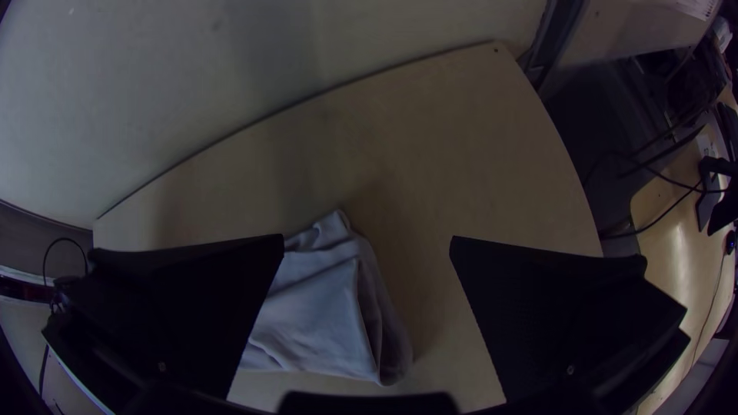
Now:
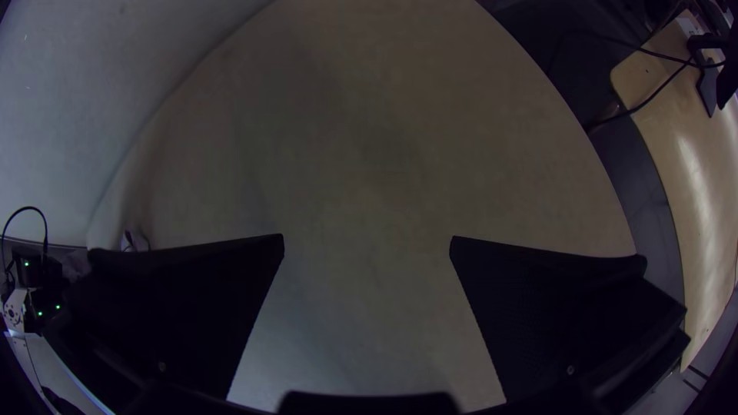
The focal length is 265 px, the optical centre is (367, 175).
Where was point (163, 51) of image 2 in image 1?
[249, 84]
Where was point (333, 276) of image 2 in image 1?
[422, 350]
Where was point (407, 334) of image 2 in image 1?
[464, 389]
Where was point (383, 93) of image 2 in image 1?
[488, 220]
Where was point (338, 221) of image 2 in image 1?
[436, 314]
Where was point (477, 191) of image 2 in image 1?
hidden
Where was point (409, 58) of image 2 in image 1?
[512, 192]
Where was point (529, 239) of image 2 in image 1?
hidden
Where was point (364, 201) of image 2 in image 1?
[459, 302]
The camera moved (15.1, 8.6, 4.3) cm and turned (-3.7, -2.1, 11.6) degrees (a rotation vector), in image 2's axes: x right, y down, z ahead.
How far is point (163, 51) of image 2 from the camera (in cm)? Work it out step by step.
Same point in image 1: (249, 84)
Lens distortion: too large to triangulate
Estimated depth ≈ 30.4 cm
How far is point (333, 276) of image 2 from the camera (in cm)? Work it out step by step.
Same point in image 1: (422, 350)
Lens distortion: too large to triangulate
Estimated depth ≈ 23.7 cm
